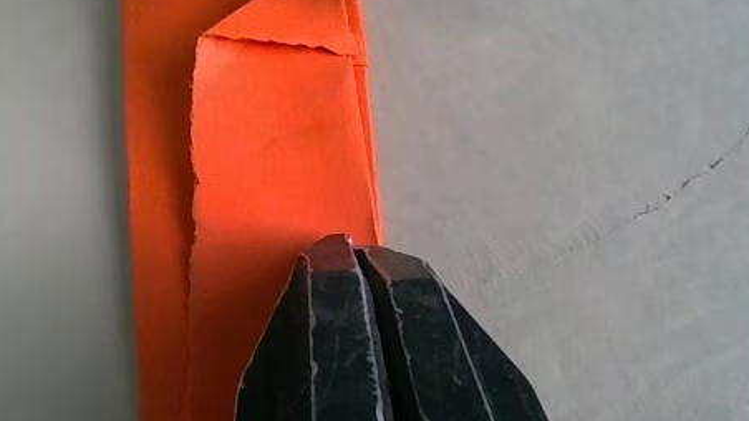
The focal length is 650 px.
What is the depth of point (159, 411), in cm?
9.9
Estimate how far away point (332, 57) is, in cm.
12.4
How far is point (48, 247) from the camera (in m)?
0.115
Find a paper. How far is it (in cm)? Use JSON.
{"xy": [249, 120], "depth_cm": 11.7}
